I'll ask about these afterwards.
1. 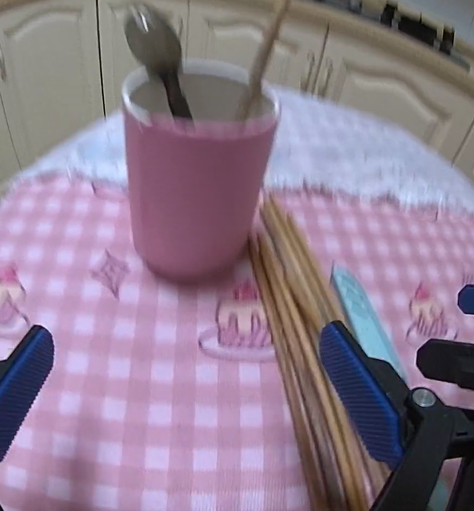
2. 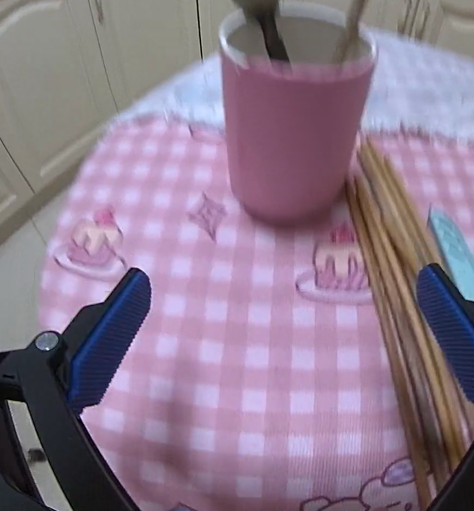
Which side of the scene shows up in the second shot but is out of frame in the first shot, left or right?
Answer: left
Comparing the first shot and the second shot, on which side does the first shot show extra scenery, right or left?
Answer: right
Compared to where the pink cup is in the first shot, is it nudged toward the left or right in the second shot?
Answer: right
